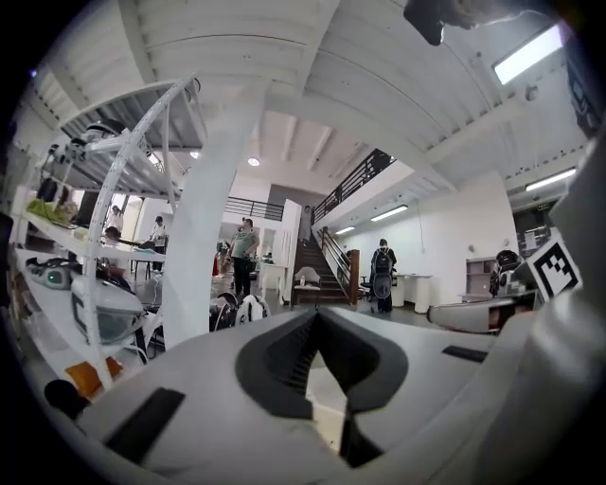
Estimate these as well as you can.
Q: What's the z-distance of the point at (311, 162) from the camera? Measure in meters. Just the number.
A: 6.06
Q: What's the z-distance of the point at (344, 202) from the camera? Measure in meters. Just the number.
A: 3.86
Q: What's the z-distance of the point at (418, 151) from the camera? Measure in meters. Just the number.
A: 1.54
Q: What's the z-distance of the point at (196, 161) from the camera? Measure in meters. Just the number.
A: 0.66
